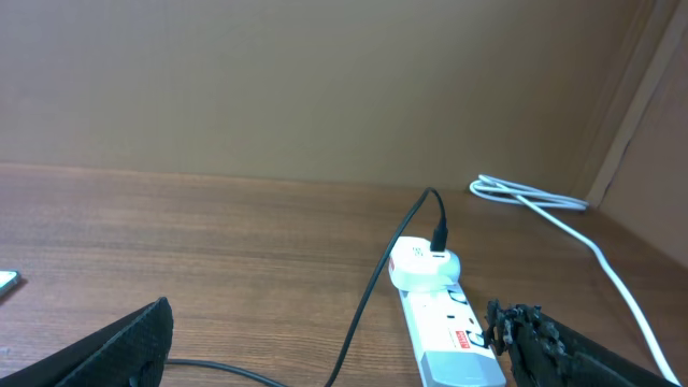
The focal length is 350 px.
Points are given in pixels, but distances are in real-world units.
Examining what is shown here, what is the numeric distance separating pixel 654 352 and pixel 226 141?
623mm

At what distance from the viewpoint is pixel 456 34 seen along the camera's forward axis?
55.7cm

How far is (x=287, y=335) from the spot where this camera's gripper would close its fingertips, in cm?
24.7

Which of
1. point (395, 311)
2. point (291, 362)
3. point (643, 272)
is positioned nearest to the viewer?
point (291, 362)

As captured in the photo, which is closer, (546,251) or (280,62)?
(546,251)

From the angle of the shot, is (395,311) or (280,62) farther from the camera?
(280,62)

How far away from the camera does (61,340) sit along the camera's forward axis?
290mm

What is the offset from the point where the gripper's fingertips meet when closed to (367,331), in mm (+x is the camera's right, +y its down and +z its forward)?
(25, 98, 237)

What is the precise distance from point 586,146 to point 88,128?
2.928 ft

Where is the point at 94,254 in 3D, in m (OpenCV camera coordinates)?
(-0.283, 0.071, 0.396)

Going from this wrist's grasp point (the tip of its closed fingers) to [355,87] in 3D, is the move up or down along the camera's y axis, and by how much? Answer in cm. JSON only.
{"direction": "up", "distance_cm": 21.0}

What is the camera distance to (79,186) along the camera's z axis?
1.764 ft

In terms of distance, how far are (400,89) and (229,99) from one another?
287 millimetres

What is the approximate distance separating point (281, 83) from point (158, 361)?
0.538 metres

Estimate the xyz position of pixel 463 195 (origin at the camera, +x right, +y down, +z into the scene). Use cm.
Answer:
(23.0, 0.5, 65.2)

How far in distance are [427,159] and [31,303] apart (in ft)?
1.892

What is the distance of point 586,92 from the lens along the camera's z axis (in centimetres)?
60.9

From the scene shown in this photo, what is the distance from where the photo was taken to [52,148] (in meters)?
0.594

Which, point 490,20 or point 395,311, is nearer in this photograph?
point 395,311

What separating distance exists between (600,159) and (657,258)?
21.3cm

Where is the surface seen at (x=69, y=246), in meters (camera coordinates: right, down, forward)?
(-0.318, 0.063, 0.404)

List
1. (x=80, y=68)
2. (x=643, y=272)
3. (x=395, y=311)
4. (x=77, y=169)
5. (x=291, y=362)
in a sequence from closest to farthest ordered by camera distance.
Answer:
(x=291, y=362), (x=395, y=311), (x=643, y=272), (x=80, y=68), (x=77, y=169)

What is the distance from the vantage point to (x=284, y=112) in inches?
23.38

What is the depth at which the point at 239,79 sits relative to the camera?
567mm

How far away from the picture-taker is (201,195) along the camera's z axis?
550mm

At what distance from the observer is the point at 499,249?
48.8cm

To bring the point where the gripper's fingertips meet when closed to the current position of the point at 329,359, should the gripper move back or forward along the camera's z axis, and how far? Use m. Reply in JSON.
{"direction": "forward", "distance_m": 0.204}
